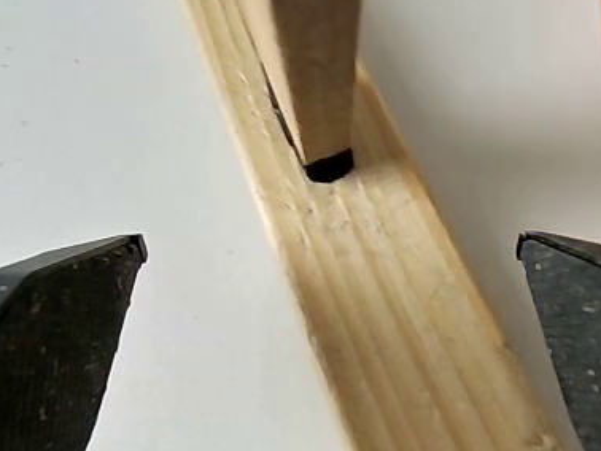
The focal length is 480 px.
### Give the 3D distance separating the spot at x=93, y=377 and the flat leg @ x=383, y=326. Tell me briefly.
Somewhere around 5.4 centimetres.

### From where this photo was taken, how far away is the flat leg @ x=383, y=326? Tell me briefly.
Somewhere near 9.8 centimetres.

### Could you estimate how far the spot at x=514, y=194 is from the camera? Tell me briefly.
12.5 centimetres or so.

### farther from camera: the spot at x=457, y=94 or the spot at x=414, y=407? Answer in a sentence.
It would be the spot at x=457, y=94.

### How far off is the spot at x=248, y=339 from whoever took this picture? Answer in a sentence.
The depth is 11.5 centimetres.

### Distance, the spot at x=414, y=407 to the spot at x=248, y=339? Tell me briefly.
Approximately 4.1 centimetres.

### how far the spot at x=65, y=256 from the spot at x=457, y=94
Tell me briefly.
Roughly 10.7 centimetres in a straight line.

